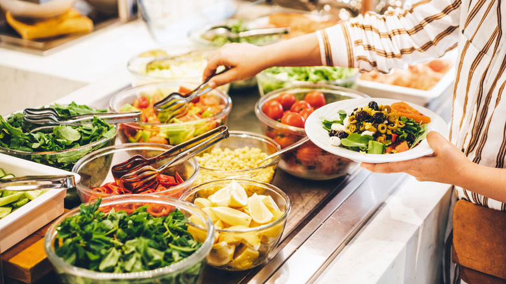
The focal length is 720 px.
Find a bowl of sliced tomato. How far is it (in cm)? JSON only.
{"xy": [159, 123], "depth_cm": 138.8}
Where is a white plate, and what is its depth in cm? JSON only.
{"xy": [367, 157], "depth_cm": 116.9}
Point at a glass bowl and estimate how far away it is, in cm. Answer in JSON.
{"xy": [121, 153], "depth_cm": 129.9}
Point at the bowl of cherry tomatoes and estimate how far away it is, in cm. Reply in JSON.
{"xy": [291, 129], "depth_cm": 137.6}
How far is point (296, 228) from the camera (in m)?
1.254
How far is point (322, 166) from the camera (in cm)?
137.1
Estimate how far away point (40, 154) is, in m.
1.216
